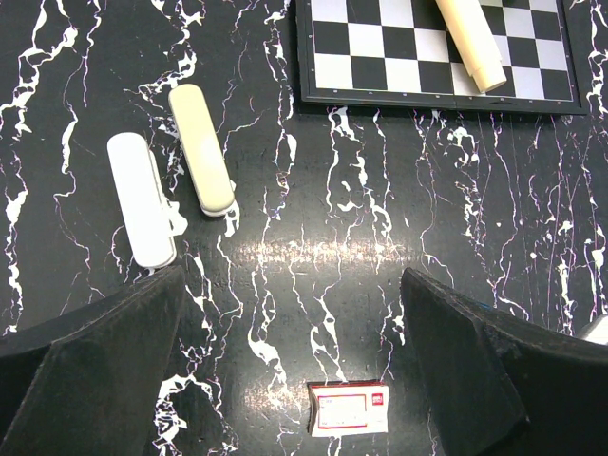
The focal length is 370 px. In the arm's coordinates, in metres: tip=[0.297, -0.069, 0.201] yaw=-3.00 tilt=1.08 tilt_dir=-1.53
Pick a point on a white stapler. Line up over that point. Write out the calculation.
White stapler: pixel (141, 199)
Going straight down, the gripper lands at: (254, 291)
Gap right in the image ≈ -0.092 m
Gap up in the image ≈ 0.066 m
Image right, in the arm's axes = (cos(yaw), sin(yaw)) = (cos(-3.00), sin(-3.00)) = (-0.990, -0.141)
Image up, in the arm's axes = (-sin(yaw), cos(yaw)) = (0.141, -0.990)
Move = gap right × image right + gap up × image up = -0.092 × (-0.990, -0.141) + 0.066 × (0.141, -0.990) = (0.100, -0.052) m
Target = tip + move = (0.297, -0.069) + (0.100, -0.052) = (0.397, -0.121) m
Length of the move = √(0.100² + (-0.052)²) = 0.113 m
Lined up before the move (within 0.02 m)? 0.113 ≥ 0.02, so no
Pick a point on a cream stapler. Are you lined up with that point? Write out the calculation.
Cream stapler: pixel (201, 148)
Going straight down, the gripper lands at: (254, 291)
Gap right in the image ≈ -0.049 m
Gap up in the image ≈ 0.110 m
Image right, in the arm's axes = (cos(yaw), sin(yaw)) = (cos(-3.00), sin(-3.00)) = (-0.990, -0.141)
Image up, in the arm's axes = (-sin(yaw), cos(yaw)) = (0.141, -0.990)
Move = gap right × image right + gap up × image up = -0.049 × (-0.990, -0.141) + 0.110 × (0.141, -0.990) = (0.064, -0.102) m
Target = tip + move = (0.297, -0.069) + (0.064, -0.102) = (0.361, -0.171) m
Length of the move = √(0.064² + (-0.102)²) = 0.120 m
Lined up (within 0.02 m)? 0.120 ≥ 0.02, so no
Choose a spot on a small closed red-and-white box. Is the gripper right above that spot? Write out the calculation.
Small closed red-and-white box: pixel (349, 408)
Going straight down, the gripper lands at: (254, 291)
Gap right in the image ≈ 0.082 m
Gap up in the image ≈ -0.098 m
Image right, in the arm's axes = (cos(yaw), sin(yaw)) = (cos(-3.00), sin(-3.00)) = (-0.990, -0.141)
Image up, in the arm's axes = (-sin(yaw), cos(yaw)) = (0.141, -0.990)
Move = gap right × image right + gap up × image up = 0.082 × (-0.990, -0.141) + (-0.098) × (0.141, -0.990) = (-0.095, 0.085) m
Target = tip + move = (0.297, -0.069) + (-0.095, 0.085) = (0.202, 0.016) m
Length of the move = √((-0.095)² + 0.085²) = 0.127 m
Lined up (within 0.02 m)? 0.127 ≥ 0.02, so no
